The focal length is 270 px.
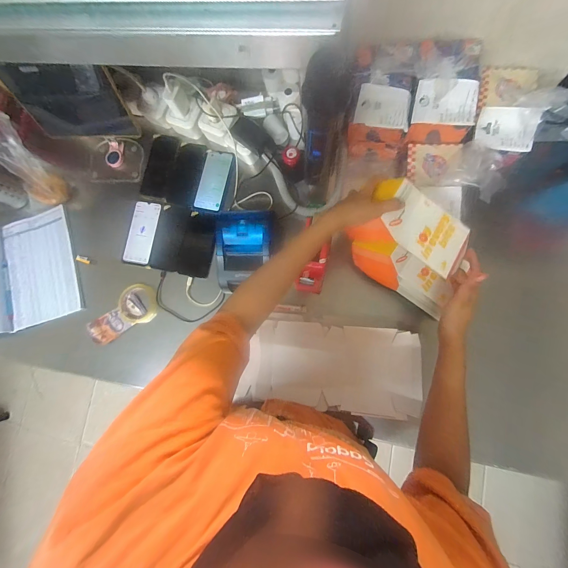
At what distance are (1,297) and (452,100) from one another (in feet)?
3.766

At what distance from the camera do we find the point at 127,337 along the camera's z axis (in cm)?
65.5

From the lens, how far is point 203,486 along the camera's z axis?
0.210 metres

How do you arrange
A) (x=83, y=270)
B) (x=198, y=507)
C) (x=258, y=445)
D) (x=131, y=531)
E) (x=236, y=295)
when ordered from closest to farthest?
(x=131, y=531)
(x=198, y=507)
(x=258, y=445)
(x=236, y=295)
(x=83, y=270)

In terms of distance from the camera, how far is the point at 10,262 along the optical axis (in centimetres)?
70.1

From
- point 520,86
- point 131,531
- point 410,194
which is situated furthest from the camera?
point 520,86

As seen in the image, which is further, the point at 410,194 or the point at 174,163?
the point at 174,163

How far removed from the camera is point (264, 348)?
22.87 inches

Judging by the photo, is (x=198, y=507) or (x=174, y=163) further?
(x=174, y=163)

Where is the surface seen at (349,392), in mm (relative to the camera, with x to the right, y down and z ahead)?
(134, 220, 544)

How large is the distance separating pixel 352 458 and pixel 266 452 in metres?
0.114

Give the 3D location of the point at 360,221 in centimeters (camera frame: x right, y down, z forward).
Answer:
(11.8, -9.7, 41.3)

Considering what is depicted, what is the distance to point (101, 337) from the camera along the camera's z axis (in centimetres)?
64.3

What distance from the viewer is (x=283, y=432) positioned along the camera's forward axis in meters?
0.293

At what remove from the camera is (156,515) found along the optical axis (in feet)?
0.609

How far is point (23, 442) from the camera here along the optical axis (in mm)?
1424

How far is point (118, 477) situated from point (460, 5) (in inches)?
32.32

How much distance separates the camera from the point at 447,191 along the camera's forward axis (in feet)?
1.754

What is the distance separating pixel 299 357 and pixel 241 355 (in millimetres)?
251

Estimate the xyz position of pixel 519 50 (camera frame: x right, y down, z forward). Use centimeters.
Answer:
(45.5, -45.1, 51.6)

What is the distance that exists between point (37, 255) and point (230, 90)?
2.171ft

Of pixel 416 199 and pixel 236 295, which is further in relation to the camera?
pixel 416 199

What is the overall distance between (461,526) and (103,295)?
2.778 ft
